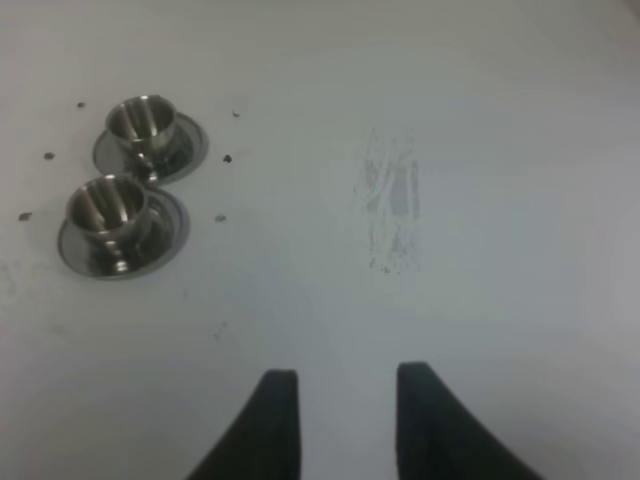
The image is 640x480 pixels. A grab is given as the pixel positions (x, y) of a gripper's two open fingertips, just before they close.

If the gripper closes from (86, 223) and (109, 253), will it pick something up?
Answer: No

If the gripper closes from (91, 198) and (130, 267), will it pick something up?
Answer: Yes

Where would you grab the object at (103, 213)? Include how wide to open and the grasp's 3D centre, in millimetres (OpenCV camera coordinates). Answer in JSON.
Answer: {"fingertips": [[51, 241], [170, 231]], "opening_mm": 89, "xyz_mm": [-157, -6, 460]}

